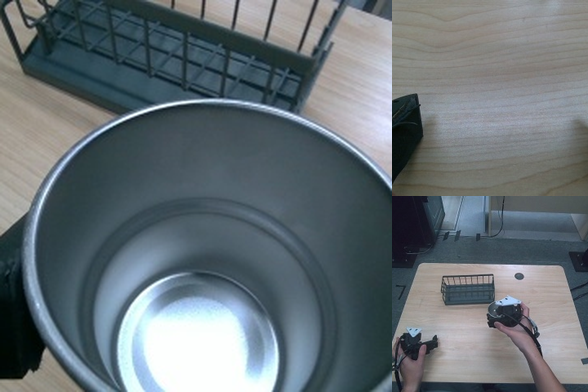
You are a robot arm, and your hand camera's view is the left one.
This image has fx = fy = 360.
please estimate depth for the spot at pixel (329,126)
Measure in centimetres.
29.1
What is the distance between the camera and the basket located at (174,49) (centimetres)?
29.4
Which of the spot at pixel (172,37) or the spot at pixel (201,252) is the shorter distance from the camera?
spot at pixel (201,252)
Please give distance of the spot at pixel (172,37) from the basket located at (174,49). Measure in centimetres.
1.8
